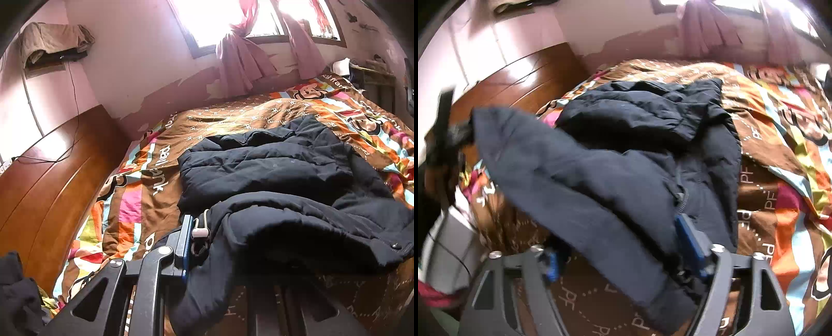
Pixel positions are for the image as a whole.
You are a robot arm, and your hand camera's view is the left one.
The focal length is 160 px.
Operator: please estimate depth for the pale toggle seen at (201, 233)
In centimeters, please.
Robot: approximately 8.8 cm
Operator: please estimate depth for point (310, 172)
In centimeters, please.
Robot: approximately 27.0 cm
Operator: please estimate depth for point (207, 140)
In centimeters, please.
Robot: approximately 53.6 cm
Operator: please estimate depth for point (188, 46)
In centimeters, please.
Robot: approximately 97.1 cm
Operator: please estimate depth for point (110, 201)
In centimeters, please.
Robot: approximately 60.2 cm
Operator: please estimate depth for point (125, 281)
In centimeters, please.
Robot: approximately 5.5 cm
